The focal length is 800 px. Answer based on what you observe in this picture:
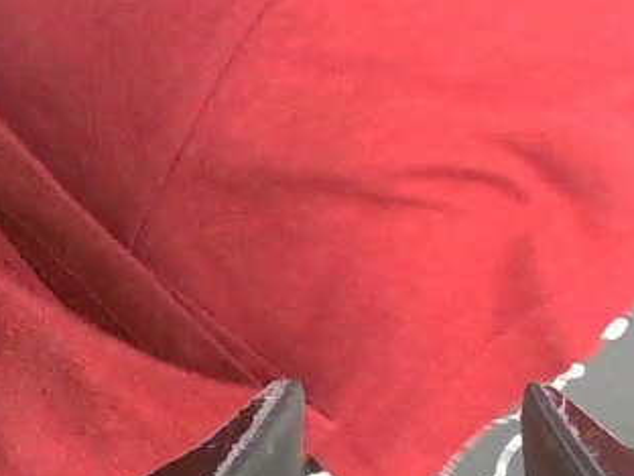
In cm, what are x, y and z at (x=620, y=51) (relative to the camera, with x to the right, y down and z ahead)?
(10.3, -6.3, 26.3)

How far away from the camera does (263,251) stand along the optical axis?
0.710 feet

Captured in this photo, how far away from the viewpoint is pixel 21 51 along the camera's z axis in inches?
8.00

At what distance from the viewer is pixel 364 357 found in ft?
0.74

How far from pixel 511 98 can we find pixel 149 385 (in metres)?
0.14

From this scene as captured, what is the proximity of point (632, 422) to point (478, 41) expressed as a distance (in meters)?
0.14

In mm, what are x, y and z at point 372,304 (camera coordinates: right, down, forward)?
(16, 19, 228)

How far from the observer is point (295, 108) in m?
0.23

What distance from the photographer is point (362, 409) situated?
0.739ft

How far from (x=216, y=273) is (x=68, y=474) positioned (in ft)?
0.20

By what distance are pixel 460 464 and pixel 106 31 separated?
0.16 meters

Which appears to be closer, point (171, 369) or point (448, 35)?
point (171, 369)

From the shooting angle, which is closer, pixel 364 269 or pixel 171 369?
pixel 171 369

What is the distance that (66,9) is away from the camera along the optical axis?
0.682 ft

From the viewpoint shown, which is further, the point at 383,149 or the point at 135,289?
the point at 383,149

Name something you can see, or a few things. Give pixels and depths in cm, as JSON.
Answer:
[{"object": "cloth", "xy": [269, 108], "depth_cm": 22.4}]

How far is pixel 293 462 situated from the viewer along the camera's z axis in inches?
5.61

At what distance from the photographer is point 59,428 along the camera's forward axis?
0.20 m
